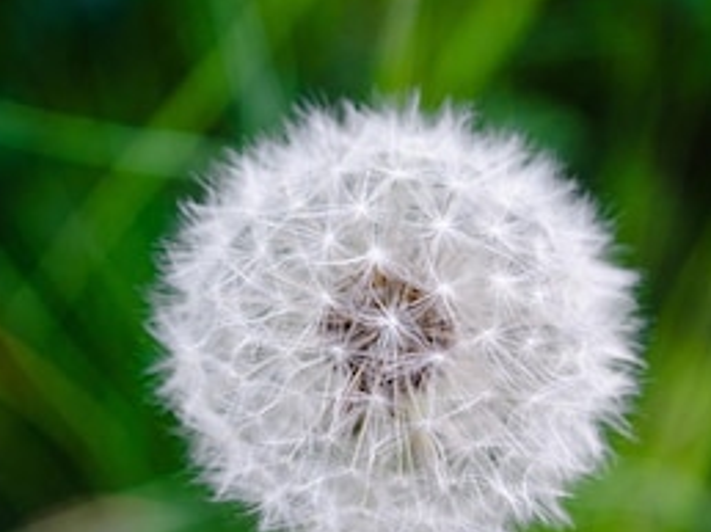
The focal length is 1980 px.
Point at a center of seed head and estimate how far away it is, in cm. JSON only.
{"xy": [387, 334], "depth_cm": 17.9}
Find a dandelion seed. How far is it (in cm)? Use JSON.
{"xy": [392, 334], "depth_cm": 17.9}
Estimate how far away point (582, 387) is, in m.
0.180
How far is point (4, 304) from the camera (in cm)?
29.7
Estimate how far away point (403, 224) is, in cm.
18.3
